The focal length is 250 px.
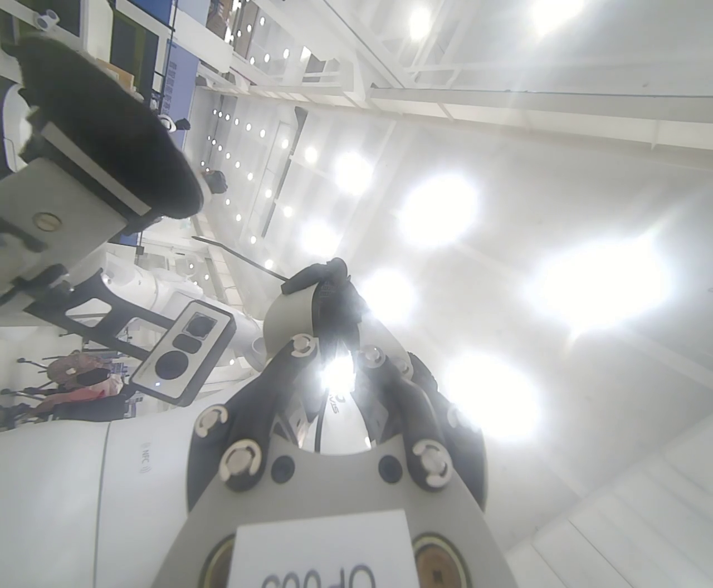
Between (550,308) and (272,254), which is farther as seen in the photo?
(272,254)

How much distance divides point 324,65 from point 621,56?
4623 mm

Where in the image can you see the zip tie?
(240, 257)

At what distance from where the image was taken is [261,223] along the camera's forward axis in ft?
20.644

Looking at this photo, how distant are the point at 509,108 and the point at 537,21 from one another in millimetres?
855

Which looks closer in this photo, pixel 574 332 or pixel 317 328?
pixel 317 328

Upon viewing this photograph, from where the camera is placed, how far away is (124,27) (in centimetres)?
196.0

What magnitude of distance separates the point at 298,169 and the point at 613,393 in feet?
21.242

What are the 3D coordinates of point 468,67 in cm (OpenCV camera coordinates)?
(179.4, -322.3, 356.1)

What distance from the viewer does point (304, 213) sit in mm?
5523

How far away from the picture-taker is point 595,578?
11.222 ft

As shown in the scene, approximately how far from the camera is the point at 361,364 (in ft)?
0.296

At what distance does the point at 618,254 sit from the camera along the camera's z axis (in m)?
2.932

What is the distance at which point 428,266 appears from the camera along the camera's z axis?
4186 millimetres

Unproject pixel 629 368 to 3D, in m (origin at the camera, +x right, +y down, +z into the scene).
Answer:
(3.447, 0.923, 2.994)

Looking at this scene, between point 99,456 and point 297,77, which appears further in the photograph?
point 297,77

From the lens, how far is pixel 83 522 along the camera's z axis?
262mm

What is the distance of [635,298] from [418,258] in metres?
2.595
